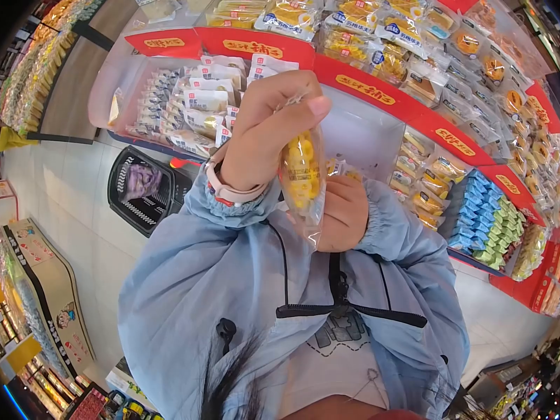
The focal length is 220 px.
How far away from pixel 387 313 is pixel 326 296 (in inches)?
2.56

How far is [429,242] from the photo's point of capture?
0.915 ft

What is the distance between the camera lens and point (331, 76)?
43.5 cm

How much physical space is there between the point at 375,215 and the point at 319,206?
0.365 ft

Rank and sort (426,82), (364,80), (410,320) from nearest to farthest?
(410,320), (426,82), (364,80)

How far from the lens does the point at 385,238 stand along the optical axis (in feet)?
0.769

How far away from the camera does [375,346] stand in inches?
6.21

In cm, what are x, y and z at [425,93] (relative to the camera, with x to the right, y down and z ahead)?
(29.6, -24.8, 32.3)

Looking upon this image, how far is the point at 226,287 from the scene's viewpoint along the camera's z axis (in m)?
0.174

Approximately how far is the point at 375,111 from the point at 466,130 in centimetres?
29.6

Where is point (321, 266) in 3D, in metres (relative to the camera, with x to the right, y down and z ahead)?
(0.046, 0.062, 0.229)

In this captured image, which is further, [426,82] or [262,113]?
[426,82]

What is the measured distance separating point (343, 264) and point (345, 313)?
0.063m

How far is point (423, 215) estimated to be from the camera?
1.894ft

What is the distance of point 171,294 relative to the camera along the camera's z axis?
0.157m

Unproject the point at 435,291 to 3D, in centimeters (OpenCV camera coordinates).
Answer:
(20.2, 10.6, 21.3)

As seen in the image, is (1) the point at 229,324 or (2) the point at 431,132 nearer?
(1) the point at 229,324

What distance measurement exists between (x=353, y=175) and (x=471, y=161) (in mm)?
402

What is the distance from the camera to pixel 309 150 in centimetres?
14.8

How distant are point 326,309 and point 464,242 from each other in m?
0.646

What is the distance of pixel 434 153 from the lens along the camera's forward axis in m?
0.489

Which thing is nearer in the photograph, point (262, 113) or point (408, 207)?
point (262, 113)

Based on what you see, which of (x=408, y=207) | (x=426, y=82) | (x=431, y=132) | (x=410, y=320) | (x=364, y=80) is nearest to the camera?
(x=410, y=320)
